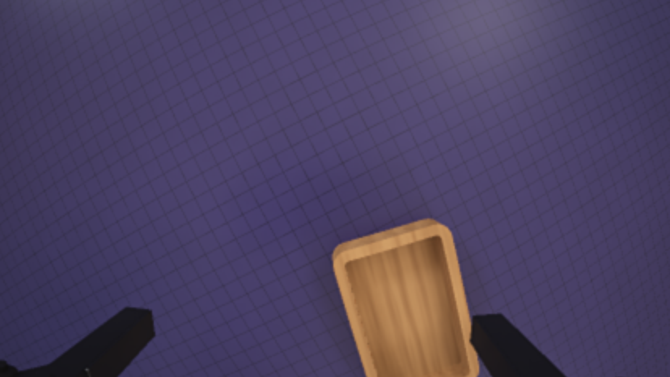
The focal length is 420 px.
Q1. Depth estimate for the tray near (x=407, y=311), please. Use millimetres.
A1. About 236 mm.

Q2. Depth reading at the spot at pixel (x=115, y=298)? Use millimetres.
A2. About 233 mm.

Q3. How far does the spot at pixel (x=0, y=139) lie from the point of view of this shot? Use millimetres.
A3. About 222 mm.

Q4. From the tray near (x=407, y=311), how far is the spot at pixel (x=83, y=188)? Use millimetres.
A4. About 210 mm.

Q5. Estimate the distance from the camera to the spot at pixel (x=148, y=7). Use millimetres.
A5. About 219 mm.

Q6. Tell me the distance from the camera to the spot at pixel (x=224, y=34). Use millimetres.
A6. About 223 mm.

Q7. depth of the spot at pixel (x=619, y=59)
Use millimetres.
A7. About 231 mm.

